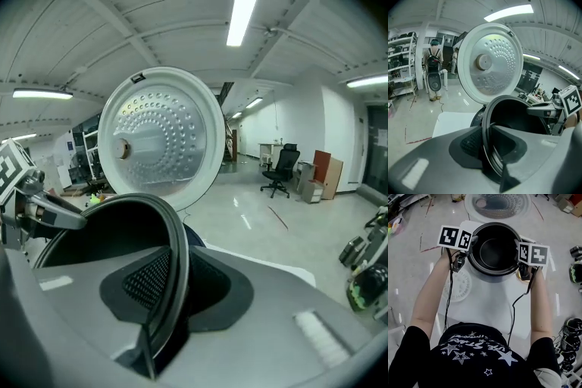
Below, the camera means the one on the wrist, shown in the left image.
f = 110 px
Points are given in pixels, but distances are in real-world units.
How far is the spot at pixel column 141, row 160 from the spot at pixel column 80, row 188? 5.19 metres
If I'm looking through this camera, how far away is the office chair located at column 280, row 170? 2.26 metres
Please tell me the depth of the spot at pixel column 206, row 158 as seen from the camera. 0.17 metres
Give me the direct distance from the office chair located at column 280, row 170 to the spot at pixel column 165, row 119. 2.91 metres
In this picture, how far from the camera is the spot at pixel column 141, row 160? 0.20 metres
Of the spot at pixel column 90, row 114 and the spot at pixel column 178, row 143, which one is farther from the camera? The spot at pixel column 90, row 114
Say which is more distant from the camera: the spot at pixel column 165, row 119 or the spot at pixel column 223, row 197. The spot at pixel column 223, row 197
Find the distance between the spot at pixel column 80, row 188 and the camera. 3.17 metres
